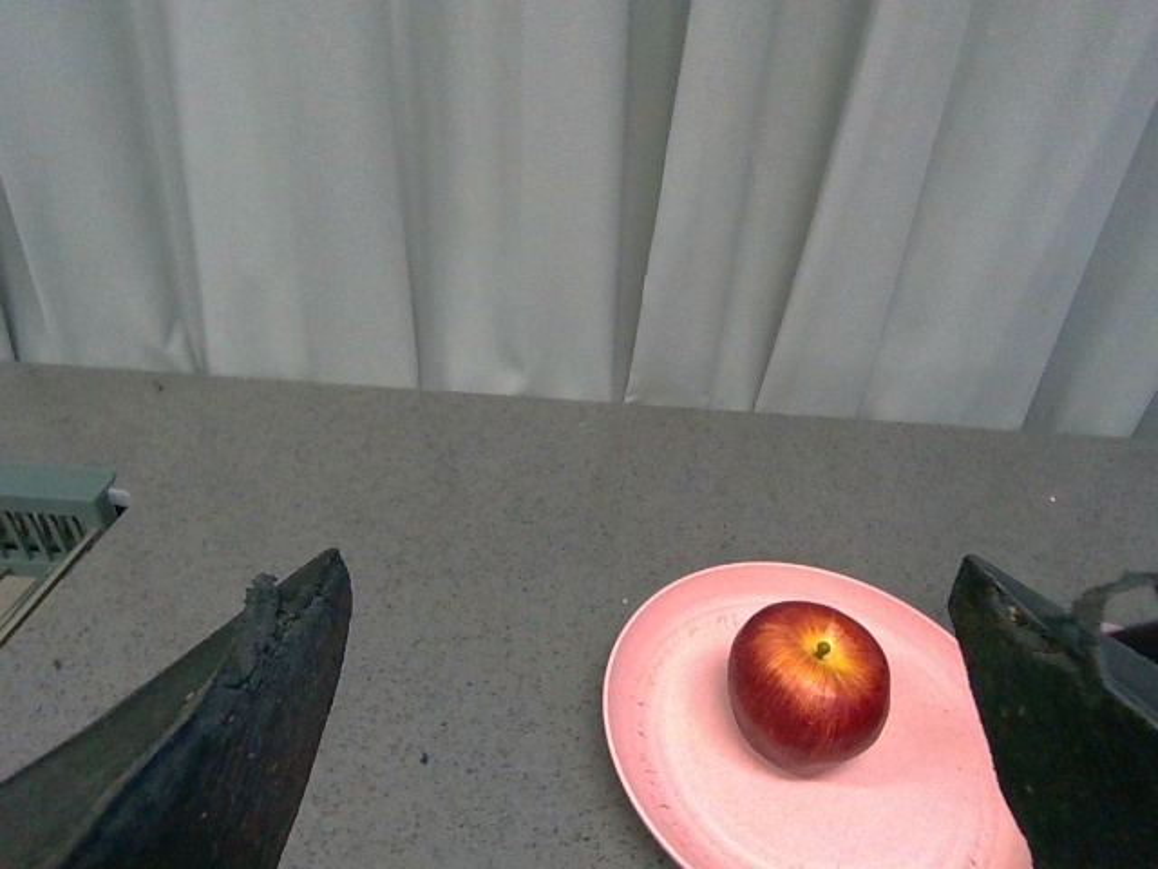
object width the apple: 0.077 metres
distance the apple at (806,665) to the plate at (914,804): 0.097 metres
